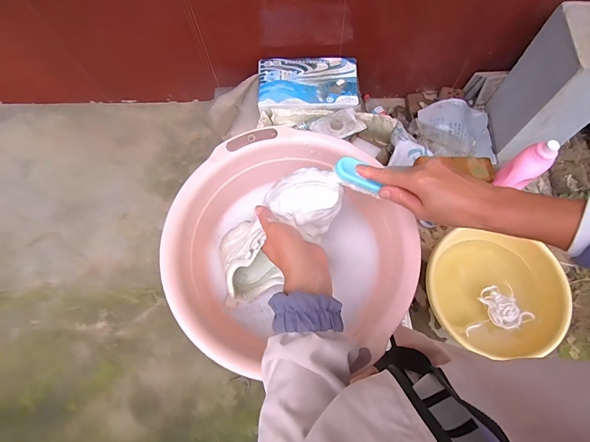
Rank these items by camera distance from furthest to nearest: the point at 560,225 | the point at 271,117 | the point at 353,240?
the point at 271,117, the point at 353,240, the point at 560,225

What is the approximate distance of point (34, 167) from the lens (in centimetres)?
157.1

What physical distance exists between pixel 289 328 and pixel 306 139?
0.31 meters

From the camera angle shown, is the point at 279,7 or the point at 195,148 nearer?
the point at 279,7

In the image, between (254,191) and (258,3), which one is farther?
(258,3)

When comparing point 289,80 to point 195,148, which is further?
point 195,148

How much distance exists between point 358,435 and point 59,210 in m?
1.67

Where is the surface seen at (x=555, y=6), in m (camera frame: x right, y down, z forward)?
(0.954, -0.788, 1.170)

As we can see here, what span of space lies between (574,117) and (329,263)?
1.30 metres

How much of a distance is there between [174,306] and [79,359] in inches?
43.09

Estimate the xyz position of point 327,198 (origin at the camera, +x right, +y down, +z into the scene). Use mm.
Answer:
(46, -31, 449)

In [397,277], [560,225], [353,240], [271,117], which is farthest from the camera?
[271,117]

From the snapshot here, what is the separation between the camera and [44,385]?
4.030 ft

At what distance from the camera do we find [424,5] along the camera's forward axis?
1.39m

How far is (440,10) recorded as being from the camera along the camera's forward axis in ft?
4.56

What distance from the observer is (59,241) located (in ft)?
4.83

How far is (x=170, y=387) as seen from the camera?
4.368 feet

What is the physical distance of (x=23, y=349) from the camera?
1.28 m

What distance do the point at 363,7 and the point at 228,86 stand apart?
69.2 cm

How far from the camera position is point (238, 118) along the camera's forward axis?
1604 millimetres

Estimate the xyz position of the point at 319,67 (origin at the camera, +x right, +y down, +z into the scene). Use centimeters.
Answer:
(11.1, -66.2, 143.2)

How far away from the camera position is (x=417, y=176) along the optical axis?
0.38m

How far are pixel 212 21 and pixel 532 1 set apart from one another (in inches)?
49.92
